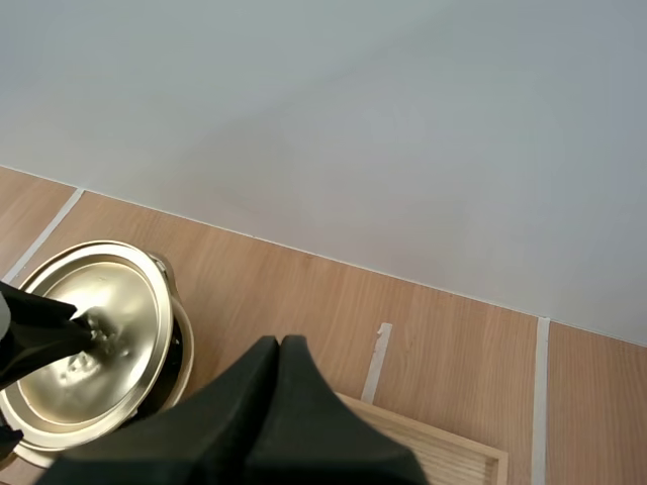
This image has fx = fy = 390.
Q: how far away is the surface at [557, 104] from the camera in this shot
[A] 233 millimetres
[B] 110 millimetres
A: A
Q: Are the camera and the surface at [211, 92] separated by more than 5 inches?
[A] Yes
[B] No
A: A
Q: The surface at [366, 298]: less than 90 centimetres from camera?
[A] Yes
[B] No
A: A
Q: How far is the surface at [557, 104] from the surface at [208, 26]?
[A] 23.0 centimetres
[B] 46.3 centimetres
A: A
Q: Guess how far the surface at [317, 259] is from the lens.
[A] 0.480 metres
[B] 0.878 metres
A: A
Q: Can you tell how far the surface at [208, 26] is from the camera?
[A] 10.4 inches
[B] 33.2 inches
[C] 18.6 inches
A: A
